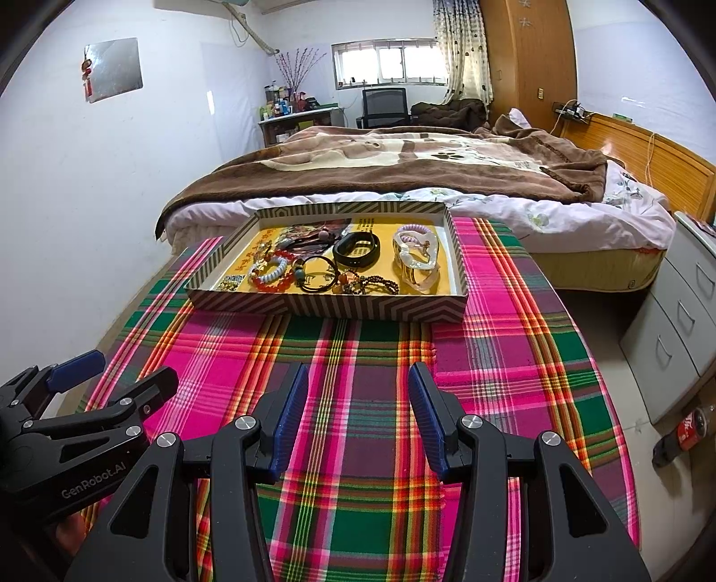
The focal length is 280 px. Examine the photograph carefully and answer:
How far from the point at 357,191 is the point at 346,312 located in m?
0.516

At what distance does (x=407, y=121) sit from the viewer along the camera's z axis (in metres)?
2.218

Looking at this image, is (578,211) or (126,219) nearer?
(578,211)

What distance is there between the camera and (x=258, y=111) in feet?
6.830

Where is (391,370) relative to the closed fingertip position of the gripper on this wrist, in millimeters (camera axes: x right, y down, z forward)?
(29, 22, 96)

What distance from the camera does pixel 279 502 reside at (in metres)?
0.146

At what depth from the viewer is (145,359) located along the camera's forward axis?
0.836 feet

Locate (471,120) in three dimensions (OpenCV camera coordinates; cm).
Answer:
(102.0, -159.0, 189.7)

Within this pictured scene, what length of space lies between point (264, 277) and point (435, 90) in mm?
2801

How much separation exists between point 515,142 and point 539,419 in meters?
1.684

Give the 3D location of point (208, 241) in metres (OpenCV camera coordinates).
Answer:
(-0.286, -0.115, 0.472)

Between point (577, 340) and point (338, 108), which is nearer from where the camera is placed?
point (577, 340)

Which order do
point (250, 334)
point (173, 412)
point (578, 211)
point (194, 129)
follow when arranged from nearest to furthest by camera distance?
point (173, 412)
point (250, 334)
point (578, 211)
point (194, 129)

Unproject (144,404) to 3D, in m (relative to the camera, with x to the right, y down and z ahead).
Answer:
(-0.102, 0.050, 0.097)

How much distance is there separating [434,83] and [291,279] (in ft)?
9.308

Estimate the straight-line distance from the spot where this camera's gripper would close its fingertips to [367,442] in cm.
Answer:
8.3

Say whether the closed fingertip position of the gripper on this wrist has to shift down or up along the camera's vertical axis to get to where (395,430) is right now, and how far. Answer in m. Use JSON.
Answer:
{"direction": "down", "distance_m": 0.058}

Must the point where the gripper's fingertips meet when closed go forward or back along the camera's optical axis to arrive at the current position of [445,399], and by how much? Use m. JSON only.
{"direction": "back", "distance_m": 0.042}

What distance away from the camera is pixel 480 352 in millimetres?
227

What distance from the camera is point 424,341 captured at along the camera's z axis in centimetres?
24.4

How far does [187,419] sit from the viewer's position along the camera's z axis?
0.198 metres

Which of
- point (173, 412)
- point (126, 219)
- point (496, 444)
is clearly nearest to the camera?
point (496, 444)

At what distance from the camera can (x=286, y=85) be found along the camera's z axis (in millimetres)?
2154

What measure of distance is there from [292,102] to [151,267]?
2.125 metres

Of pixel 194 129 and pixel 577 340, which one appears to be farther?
pixel 194 129

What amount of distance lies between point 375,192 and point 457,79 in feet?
7.512

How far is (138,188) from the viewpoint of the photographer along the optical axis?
1.056 metres
